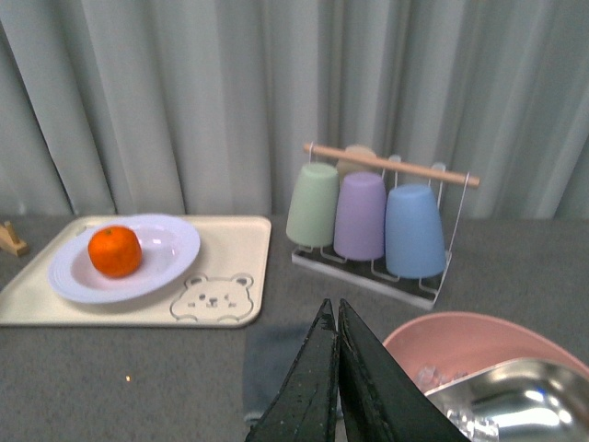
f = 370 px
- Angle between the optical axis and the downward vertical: 59 deg
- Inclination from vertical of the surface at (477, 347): 12 deg
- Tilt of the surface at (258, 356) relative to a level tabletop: 4 deg
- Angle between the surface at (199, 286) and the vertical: 89 deg
